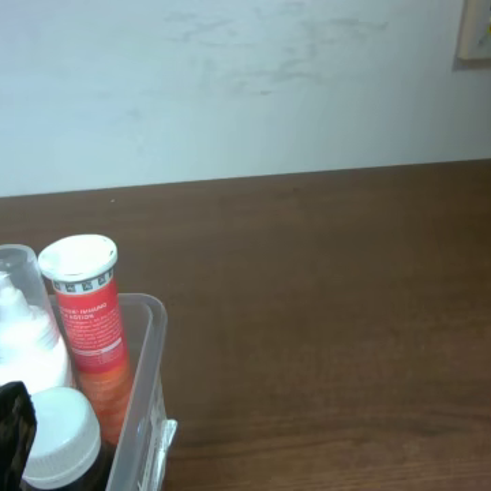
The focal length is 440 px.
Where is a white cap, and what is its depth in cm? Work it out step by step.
Position in the image: (78, 258)
Endpoints: (38, 258), (116, 258)
Apparent size = 116 - 38 = 78 px
Real size ≈ 3.5 cm
Depth = focal length × real size / apparent size = 440 × 3.5 / 78 = 19.7 cm
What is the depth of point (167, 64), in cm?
54.0
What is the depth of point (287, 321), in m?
0.365
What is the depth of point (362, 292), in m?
0.392
